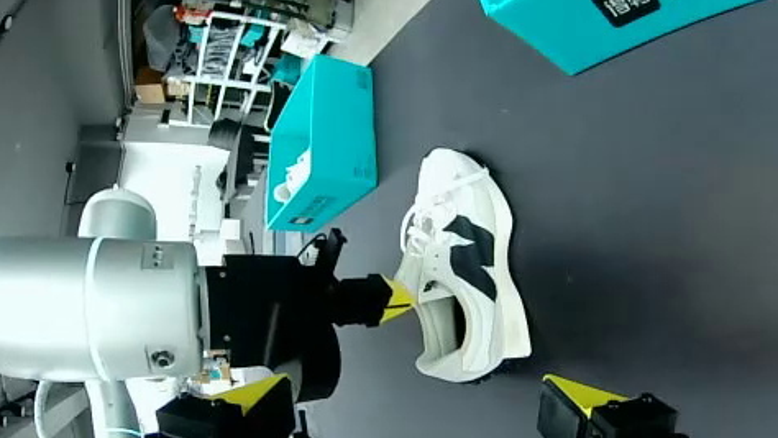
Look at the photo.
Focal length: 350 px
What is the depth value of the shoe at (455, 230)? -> 371 millimeters
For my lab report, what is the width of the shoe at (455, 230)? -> 126 millimeters
